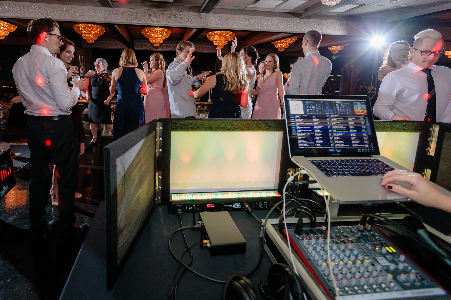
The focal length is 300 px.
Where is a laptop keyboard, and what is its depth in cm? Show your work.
Location: (351, 167)
Endpoints: (308, 160), (393, 168)
Span in the image = √((393 - 308)² + (168 - 160)²) = 85 px
Real span ≈ 23.8 cm
Distance = focal length × real span / span in the image = 300 × 23.8 / 85 = 84.0 cm
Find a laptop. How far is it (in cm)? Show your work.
Location: (339, 146)
Endpoints: (289, 94), (386, 201)
Span in the image = √((386 - 289)² + (201 - 94)²) = 144 px
Real span ≈ 43.1 cm
Distance = focal length × real span / span in the image = 300 × 43.1 / 144 = 89.8 cm
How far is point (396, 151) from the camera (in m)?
1.02
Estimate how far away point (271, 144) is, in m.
0.94
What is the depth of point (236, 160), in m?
0.93
